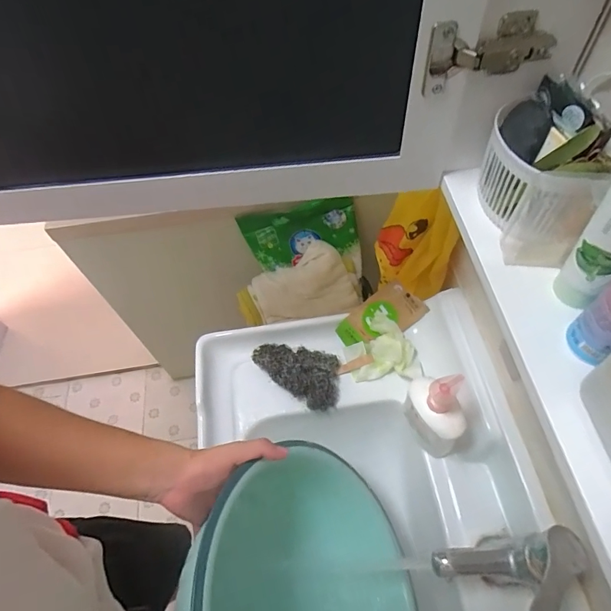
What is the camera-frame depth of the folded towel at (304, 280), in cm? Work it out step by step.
Edges: (261, 318), (345, 265)
True size across the line of sight ≈ 23.4 cm
Size in pixels = sqrt((345 - 261)^2 + (318 - 265)^2) = 99 px
Focal length ≈ 420 px
Depth = focal length * true size / size in pixels = 420 * 23.4 / 99 = 99.3 cm
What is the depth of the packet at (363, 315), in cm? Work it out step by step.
Edges: (345, 346), (412, 295)
True size across the line of sight ≈ 15.0 cm
Size in pixels = sqrt((412 - 345)^2 + (346 - 295)^2) = 84 px
Depth = focal length * true size / size in pixels = 420 * 15.0 / 84 = 75.0 cm
